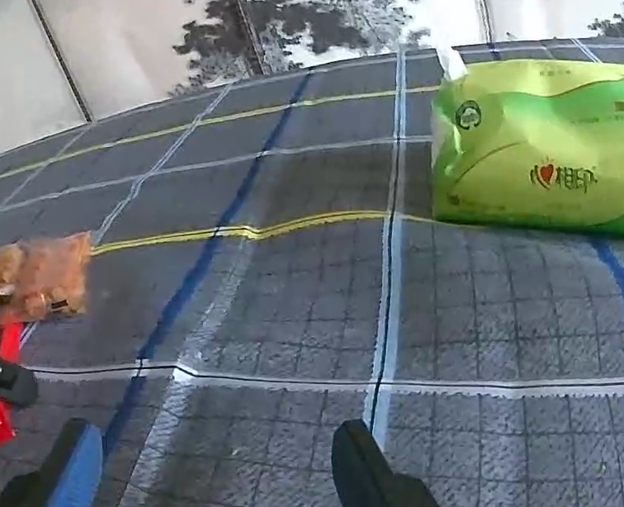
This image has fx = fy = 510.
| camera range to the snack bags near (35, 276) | 0.271 metres |
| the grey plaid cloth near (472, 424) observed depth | 0.155 metres |
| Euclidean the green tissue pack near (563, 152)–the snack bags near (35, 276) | 0.291 metres |
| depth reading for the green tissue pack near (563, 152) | 0.202 metres |
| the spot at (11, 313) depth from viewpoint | 0.260 metres |
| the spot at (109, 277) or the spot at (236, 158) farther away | The spot at (236, 158) |
